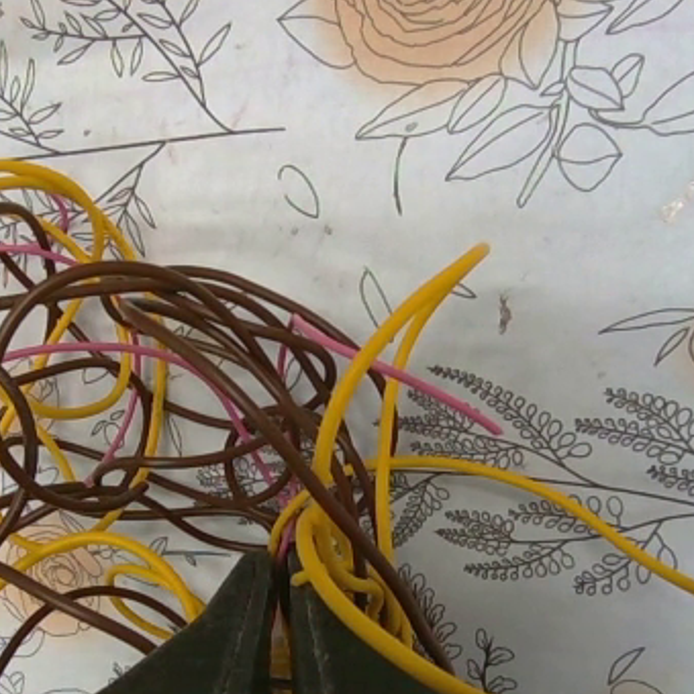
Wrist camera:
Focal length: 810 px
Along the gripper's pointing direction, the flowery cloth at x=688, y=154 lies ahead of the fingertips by 29 mm.
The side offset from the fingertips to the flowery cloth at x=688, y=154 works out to 60 mm right.
